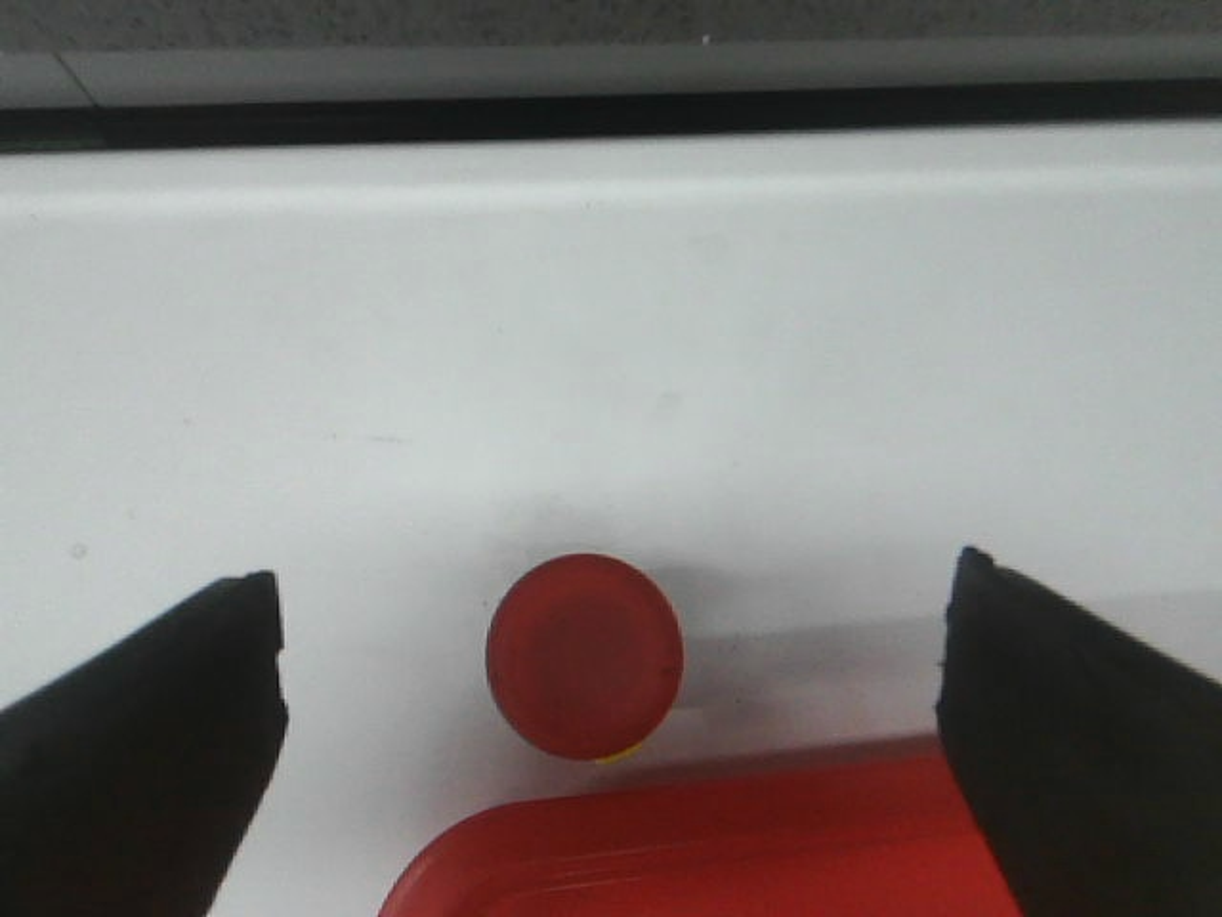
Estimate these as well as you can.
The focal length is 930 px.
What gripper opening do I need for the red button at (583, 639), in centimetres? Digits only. 3.8
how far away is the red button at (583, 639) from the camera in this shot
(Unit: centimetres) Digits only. 18.3
